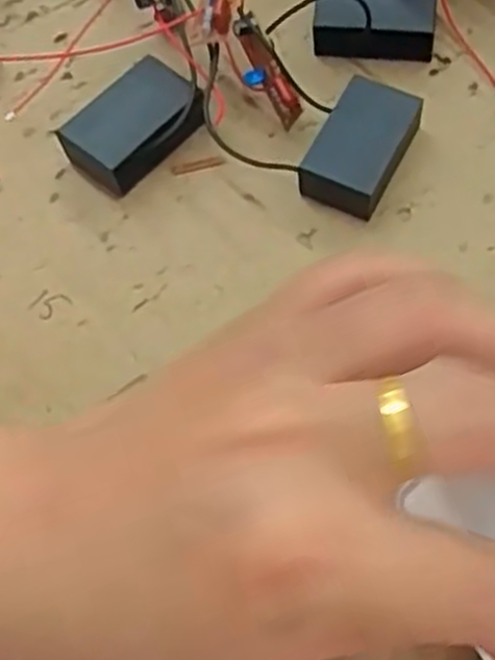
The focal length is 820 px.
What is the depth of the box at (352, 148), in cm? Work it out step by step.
Opposite edges: (391, 86), (326, 205)
Physical size ≈ 4.9 cm
Size in pixels = sqrt((391 - 326)^2 + (205 - 86)^2) = 136 px
Distance from the camera = focal length * physical size / size in pixels = 820 * 4.9 / 136 = 29.5 cm
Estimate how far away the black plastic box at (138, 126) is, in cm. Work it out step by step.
Opposite edges: (79, 171), (183, 77)
Physical size ≈ 5.2 cm
Size in pixels = sqrt((183 - 79)^2 + (171 - 77)^2) = 140 px
Distance from the camera = focal length * physical size / size in pixels = 820 * 5.2 / 140 = 30.5 cm
